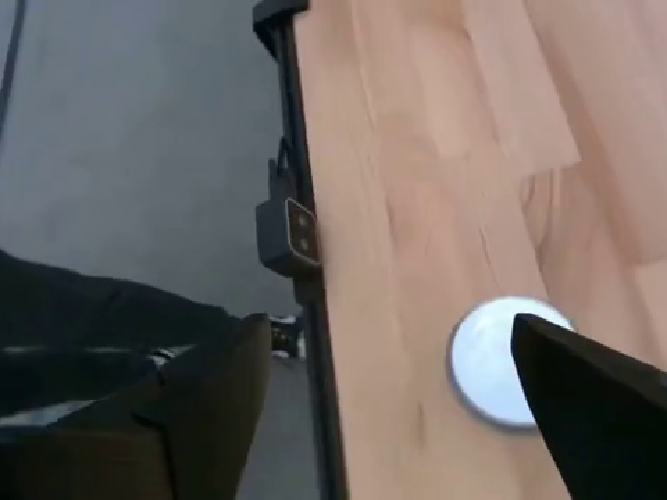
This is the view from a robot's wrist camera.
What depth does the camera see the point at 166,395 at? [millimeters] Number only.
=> 66
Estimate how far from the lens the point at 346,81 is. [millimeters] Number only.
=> 393
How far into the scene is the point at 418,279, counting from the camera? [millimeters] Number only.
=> 314
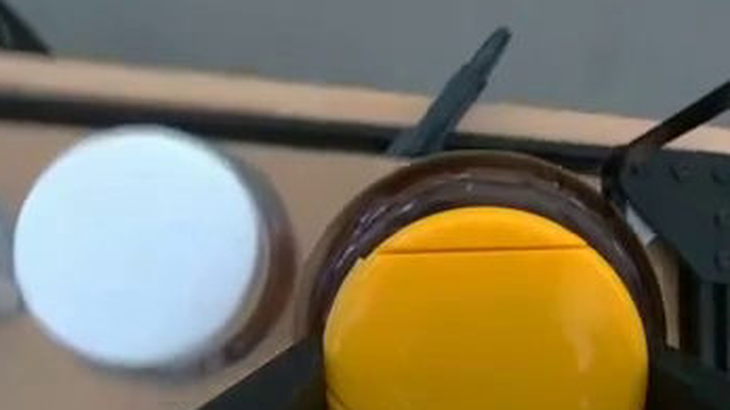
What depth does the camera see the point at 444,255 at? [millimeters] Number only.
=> 93
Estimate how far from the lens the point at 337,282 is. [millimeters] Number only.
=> 108
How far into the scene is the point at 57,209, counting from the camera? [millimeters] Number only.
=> 147
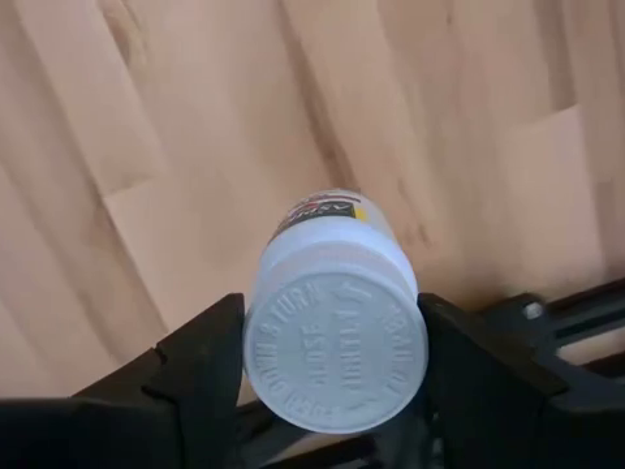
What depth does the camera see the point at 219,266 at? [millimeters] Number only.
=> 259
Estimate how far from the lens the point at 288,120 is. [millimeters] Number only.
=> 238
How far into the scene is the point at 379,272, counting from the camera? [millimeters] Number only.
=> 91
